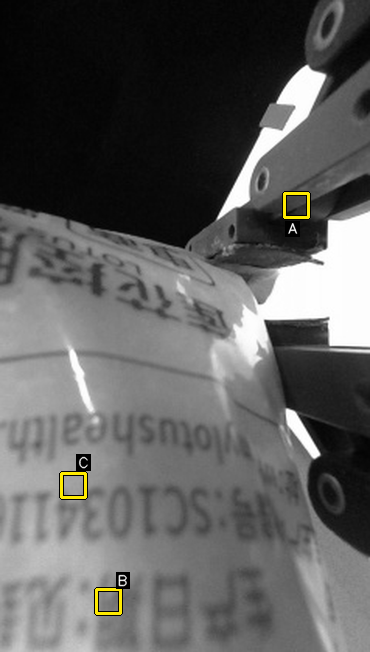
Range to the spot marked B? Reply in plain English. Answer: Approximately 4 centimeters.
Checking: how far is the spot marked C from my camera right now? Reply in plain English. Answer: Around 4 centimeters.
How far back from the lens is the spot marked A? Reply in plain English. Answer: Estimated at 7 centimeters.
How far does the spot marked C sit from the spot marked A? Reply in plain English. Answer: Roughly 6 centimeters.
